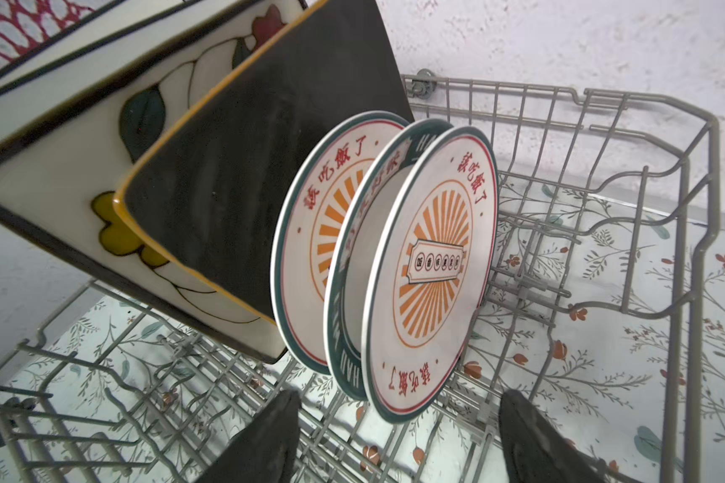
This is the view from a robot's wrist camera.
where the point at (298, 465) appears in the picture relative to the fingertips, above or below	below
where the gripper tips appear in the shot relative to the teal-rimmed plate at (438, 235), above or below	below
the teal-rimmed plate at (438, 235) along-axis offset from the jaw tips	10 centimetres
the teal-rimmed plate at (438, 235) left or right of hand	right
